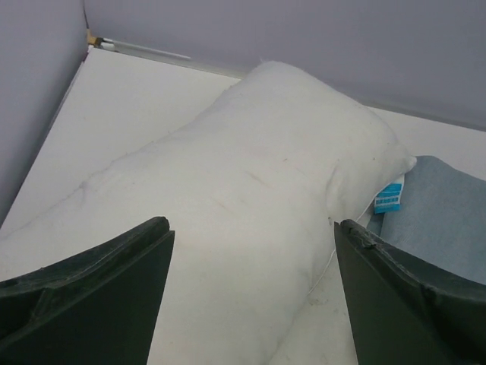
Advance the TCP 80 millimeters along its approach direction: would it remain short of the pillowcase near (283, 160)?
Yes

Does the pillowcase near (283, 160) appear on the left or right relative to the tool tip?
Right

